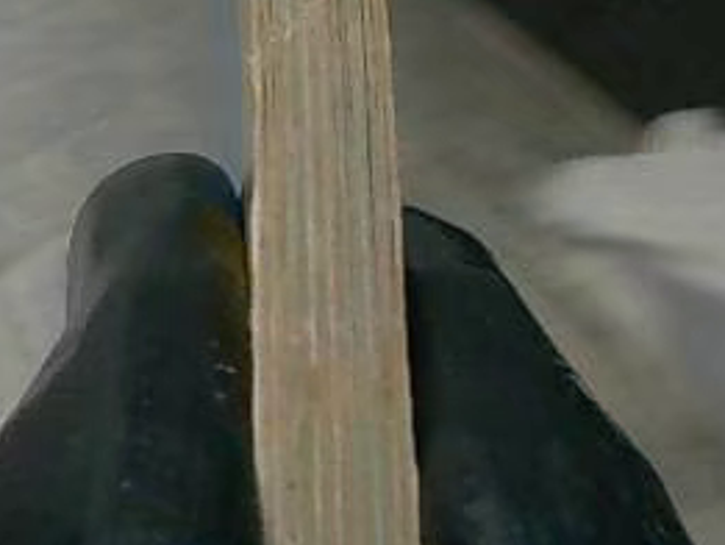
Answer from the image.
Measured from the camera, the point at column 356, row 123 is 8 cm away.
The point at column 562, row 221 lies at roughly 95 cm from the camera.
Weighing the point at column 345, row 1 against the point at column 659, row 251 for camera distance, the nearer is the point at column 345, row 1.
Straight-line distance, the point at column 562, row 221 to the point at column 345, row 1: 89 cm.
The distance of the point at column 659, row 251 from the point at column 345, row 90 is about 84 cm.
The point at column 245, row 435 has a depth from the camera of 7 cm.
